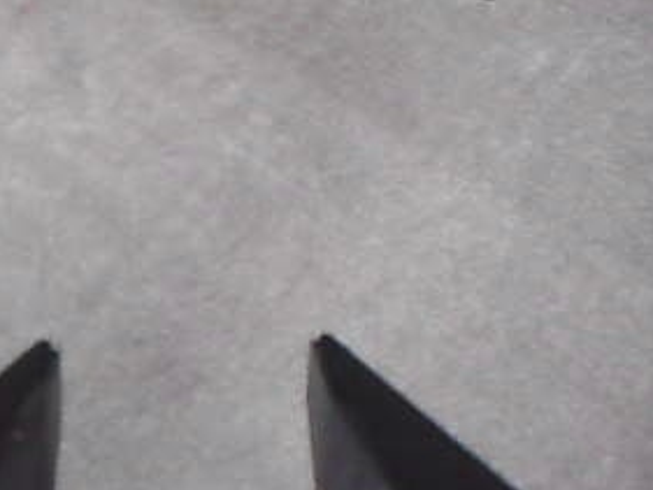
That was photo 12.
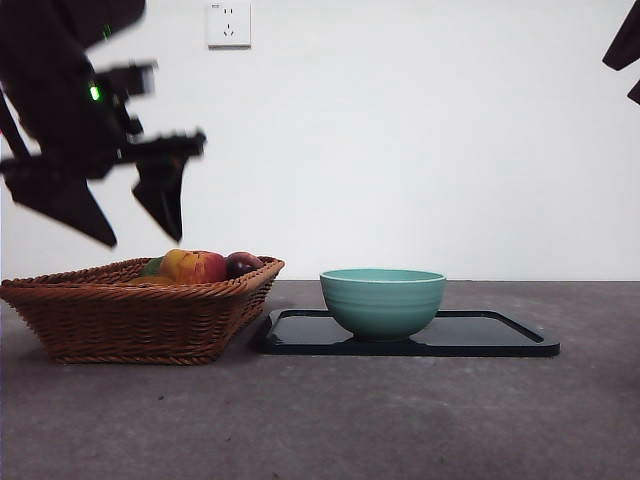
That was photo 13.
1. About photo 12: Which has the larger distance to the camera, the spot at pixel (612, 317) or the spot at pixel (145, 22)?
the spot at pixel (145, 22)
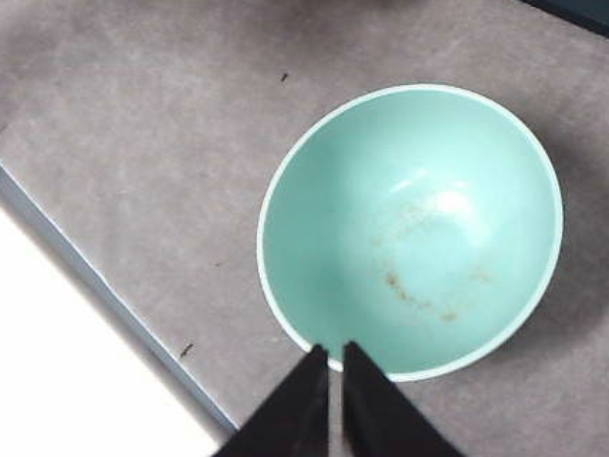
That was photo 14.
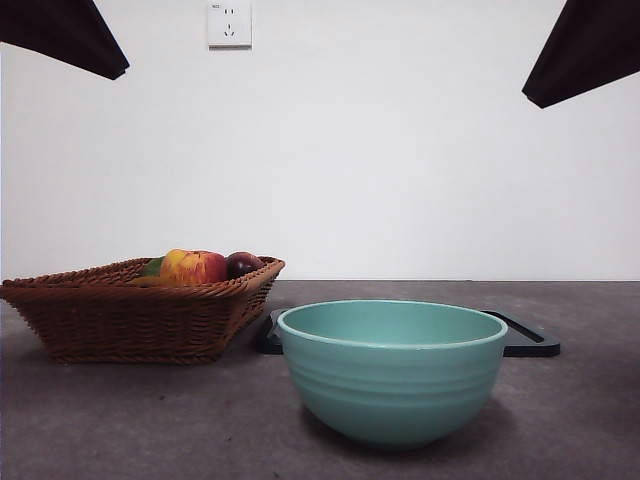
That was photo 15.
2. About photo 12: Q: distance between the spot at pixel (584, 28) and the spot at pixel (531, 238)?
approximately 6.5 cm
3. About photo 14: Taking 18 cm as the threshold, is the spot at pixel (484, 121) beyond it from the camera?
yes
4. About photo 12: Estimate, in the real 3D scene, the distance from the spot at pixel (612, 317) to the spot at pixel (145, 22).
approximately 17.2 cm
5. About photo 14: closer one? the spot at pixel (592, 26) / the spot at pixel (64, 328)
the spot at pixel (592, 26)
